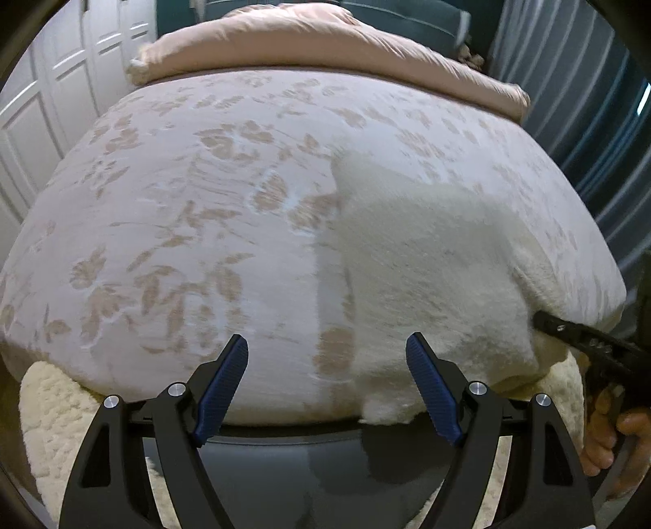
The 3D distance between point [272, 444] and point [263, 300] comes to 13 centimeters.
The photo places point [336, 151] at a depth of 35 centimeters.
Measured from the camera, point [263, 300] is 22 centimeters away.
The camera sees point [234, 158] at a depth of 31 centimeters.
